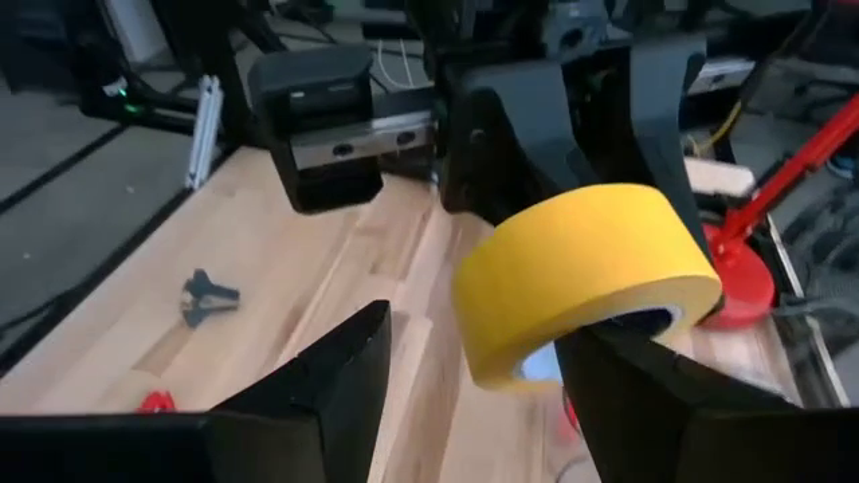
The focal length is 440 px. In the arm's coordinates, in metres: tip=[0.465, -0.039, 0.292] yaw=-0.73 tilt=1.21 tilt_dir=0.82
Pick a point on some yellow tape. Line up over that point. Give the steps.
Yellow tape: at (595, 256)
Going straight down, the gripper lands at: (478, 314)
Error right in the picture ≈ 0.020 m
Error up in the picture ≈ -0.006 m (as if seen from straight overhead; perspective puts the point's pixel above the landing spot)
Picture right, in the arm's axes = (cos(yaw), sin(yaw)) = (cos(-0.73), sin(-0.73)) = (0.745, -0.667)
Picture up, in the arm's axes = (-sin(yaw), cos(yaw)) = (0.667, 0.745)
Move = error right · picture right + error up · picture up = 0.020 · (0.745, -0.667) + (-0.006) · (0.667, 0.745) = (0.011, -0.018) m
Target = tip + move = (0.465, -0.039) + (0.011, -0.018) = (0.476, -0.057) m
Distance to move = √(0.011² + (-0.018)²) = 0.021 m
Lined up before the move (within 0.02 m)? 0.021 ≥ 0.02, so no
